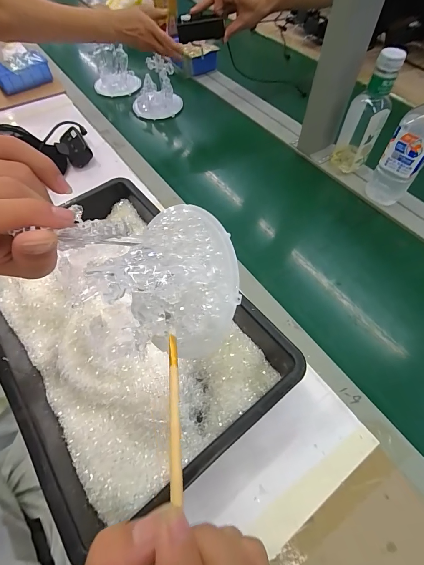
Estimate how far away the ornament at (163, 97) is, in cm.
73.5
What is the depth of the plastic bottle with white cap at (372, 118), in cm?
55.4
